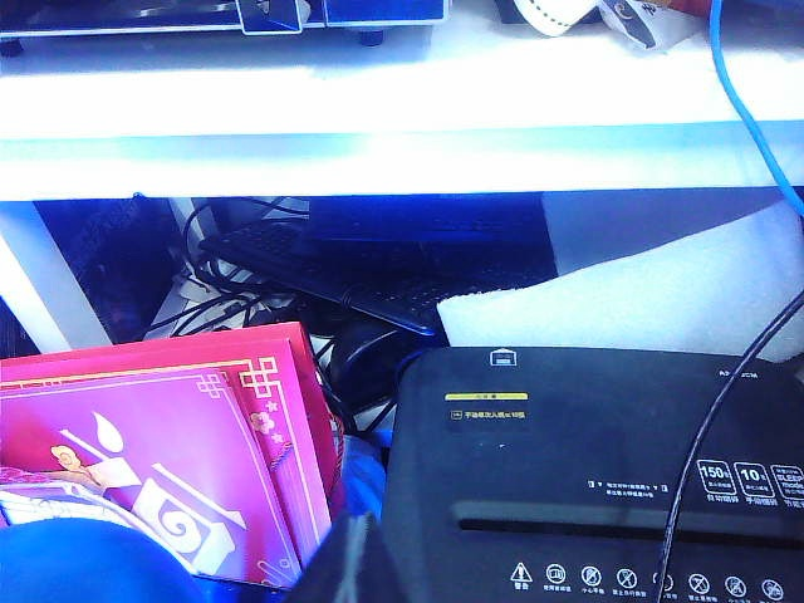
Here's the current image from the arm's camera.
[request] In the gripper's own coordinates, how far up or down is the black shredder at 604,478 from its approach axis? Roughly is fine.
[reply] The gripper's vertical error to the black shredder at 604,478, expressed in its own frame, is 10 in down.
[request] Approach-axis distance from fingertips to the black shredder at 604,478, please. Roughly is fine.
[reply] The gripper's remaining advance to be level with the black shredder at 604,478 is 9 in.
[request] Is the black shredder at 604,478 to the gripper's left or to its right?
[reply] Measured against the claw, the black shredder at 604,478 lies right.
